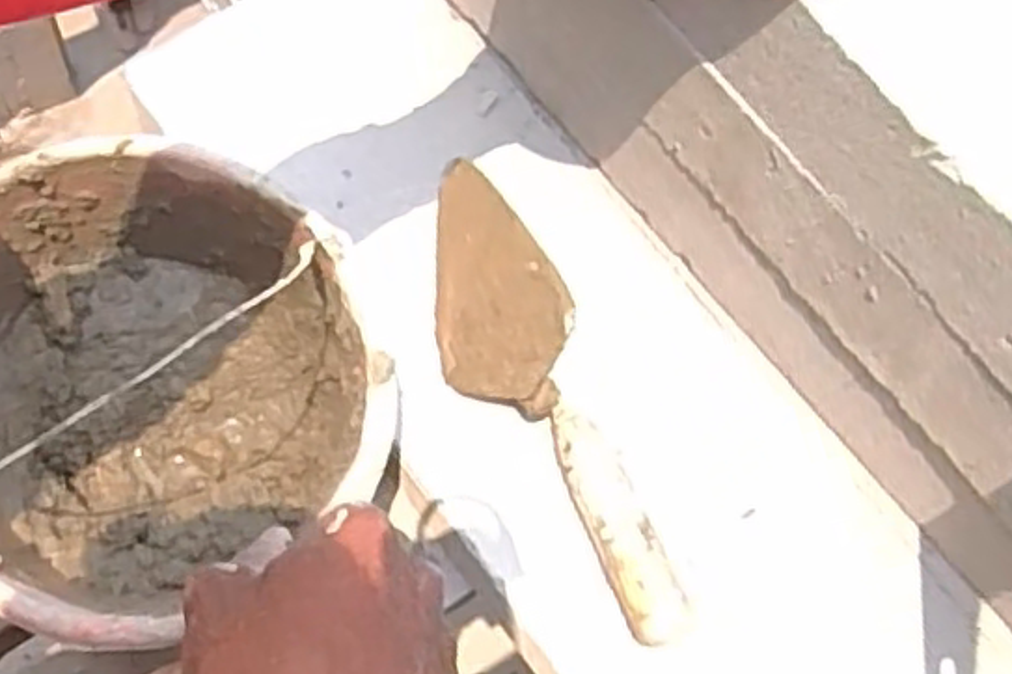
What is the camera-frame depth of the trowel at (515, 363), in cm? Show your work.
Opposite edges: (461, 159), (646, 647)
True size across the view: about 28.0 cm
Apparent size = sqrt((646 - 461)^2 + (647 - 159)^2) = 522 px
Focal length: about 1110 px
Depth = focal length * true size / apparent size = 1110 * 28.0 / 522 = 59.5 cm
